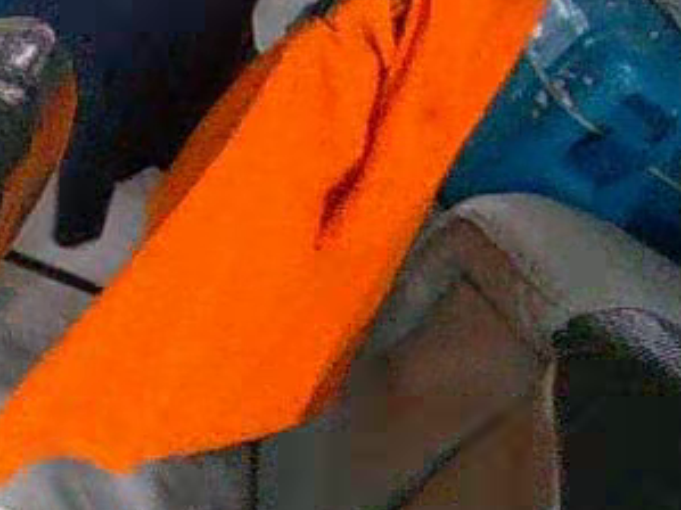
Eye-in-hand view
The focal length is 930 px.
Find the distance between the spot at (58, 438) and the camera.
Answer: 0.565 meters
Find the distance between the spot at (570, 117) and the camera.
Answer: 0.914 meters
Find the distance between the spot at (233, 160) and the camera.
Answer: 0.500 meters
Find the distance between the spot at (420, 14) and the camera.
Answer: 0.518 meters
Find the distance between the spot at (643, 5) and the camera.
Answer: 0.979 meters
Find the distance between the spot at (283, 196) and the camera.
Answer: 0.536 meters
